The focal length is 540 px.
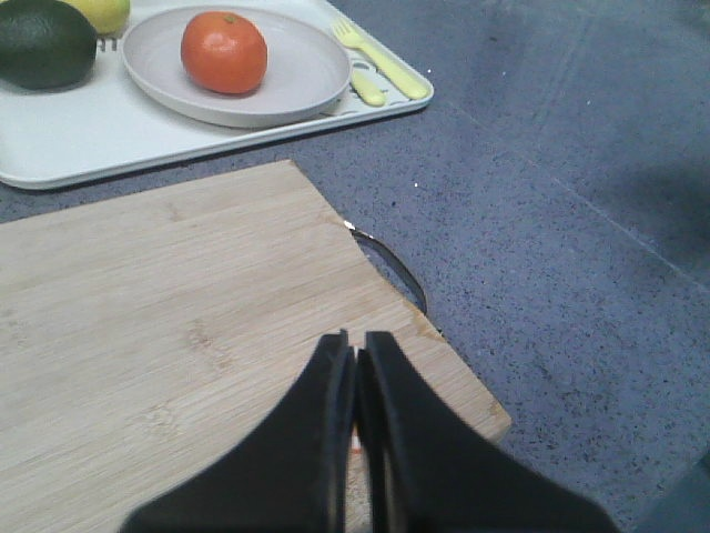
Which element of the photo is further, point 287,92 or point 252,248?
point 287,92

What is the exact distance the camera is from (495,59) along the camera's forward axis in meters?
0.643

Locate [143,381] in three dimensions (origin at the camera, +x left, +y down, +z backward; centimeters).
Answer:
(10.1, 6.6, -26.0)

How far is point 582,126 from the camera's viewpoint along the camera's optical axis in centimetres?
55.3

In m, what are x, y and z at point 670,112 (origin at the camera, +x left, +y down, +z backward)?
(-0.348, -0.142, -0.606)

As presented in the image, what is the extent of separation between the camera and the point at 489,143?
50.0 centimetres

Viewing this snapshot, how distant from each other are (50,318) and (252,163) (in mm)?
192

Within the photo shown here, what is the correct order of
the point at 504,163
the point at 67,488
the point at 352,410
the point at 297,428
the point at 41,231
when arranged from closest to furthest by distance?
the point at 297,428 < the point at 352,410 < the point at 67,488 < the point at 41,231 < the point at 504,163

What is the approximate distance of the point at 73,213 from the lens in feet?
1.092

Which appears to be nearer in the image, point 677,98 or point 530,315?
point 530,315

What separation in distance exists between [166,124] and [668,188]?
1.431 ft

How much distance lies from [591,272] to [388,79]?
0.281 metres

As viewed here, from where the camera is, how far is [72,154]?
1.287ft

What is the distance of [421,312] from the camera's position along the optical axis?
0.317 m

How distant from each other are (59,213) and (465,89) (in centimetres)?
40.7

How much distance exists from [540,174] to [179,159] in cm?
29.9

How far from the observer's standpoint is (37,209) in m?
0.353

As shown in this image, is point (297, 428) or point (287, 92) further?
point (287, 92)

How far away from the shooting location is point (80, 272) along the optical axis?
0.988 feet

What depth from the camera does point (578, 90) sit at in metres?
0.613

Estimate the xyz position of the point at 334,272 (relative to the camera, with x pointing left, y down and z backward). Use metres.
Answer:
(0.013, 0.019, -0.330)

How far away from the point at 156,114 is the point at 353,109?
170mm

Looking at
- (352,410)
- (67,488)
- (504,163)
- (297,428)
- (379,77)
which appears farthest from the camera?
(379,77)
